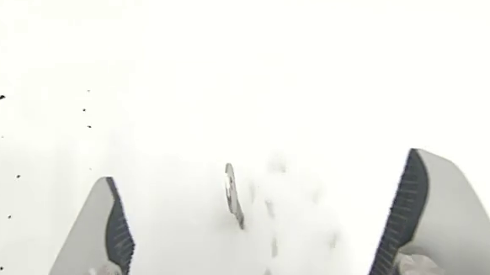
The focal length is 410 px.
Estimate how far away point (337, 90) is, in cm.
20.0
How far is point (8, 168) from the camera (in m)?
0.173
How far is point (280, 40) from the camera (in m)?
0.207
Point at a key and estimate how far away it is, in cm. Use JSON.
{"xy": [233, 196], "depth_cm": 17.5}
